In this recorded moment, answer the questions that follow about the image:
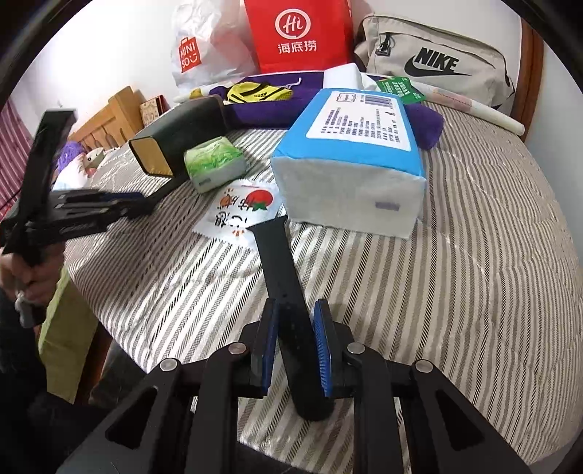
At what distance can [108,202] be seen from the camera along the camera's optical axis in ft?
0.53

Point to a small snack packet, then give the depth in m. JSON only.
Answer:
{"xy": [240, 209], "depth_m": 0.177}

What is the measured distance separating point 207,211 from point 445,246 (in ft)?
0.65

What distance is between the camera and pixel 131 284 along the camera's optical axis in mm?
155

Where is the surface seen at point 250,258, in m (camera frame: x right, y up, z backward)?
(-0.032, -0.008, -0.155)

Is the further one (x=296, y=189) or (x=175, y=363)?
(x=296, y=189)

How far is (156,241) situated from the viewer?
7.03 inches

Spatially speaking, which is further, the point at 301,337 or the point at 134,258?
the point at 134,258

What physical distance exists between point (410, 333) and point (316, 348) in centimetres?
5.6

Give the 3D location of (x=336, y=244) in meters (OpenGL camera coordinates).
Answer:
(0.027, 0.002, -0.150)

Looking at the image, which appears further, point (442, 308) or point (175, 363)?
point (442, 308)

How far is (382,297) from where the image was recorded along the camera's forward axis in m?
0.13

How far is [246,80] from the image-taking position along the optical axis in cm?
37.8

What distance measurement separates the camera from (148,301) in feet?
0.47

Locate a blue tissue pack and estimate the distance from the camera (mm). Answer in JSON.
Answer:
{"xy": [357, 146], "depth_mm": 114}

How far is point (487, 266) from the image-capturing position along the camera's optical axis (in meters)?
0.12

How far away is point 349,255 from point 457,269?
7.9 centimetres

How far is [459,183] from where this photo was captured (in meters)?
0.17

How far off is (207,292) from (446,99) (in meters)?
0.49
